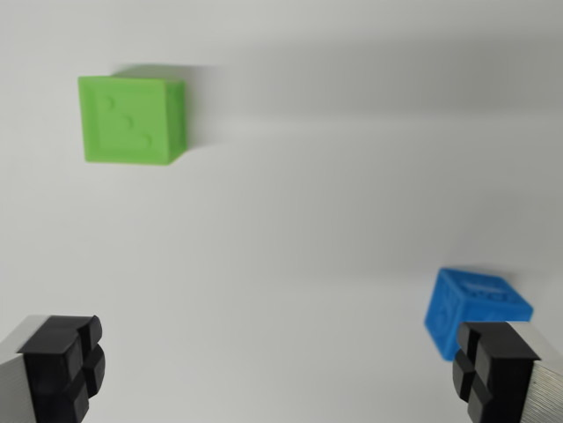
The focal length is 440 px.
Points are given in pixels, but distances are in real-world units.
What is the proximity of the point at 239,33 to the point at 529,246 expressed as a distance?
284 mm

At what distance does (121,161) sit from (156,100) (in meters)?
0.046

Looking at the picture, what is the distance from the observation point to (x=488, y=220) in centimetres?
36.2

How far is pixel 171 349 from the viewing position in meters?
0.392

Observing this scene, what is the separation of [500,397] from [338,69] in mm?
275

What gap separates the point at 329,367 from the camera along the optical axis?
0.399 m

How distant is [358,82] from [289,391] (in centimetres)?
27.4

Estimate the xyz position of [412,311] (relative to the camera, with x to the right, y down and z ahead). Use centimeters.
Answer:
(10.7, 8.5, 38.5)

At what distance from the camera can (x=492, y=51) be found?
1.065 feet

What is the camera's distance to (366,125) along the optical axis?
0.339 m

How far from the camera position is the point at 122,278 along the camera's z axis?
0.373 meters

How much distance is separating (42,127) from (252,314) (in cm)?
22.1

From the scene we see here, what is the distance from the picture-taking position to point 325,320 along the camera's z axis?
38.6 centimetres

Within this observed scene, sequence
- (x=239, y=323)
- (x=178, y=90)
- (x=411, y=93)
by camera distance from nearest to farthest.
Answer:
(x=178, y=90), (x=411, y=93), (x=239, y=323)

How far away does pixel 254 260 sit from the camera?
37.0cm

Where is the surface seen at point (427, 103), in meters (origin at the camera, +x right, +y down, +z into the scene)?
(0.105, -0.082, 0.335)

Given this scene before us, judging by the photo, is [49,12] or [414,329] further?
[414,329]

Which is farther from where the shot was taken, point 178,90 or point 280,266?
point 280,266

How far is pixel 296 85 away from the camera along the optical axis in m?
0.330

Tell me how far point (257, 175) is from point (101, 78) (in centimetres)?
12.8

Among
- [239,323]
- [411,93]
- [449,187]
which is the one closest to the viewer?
[411,93]

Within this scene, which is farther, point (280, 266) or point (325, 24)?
point (280, 266)

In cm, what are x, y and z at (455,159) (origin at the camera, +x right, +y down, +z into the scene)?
(13.0, -4.2, 34.7)
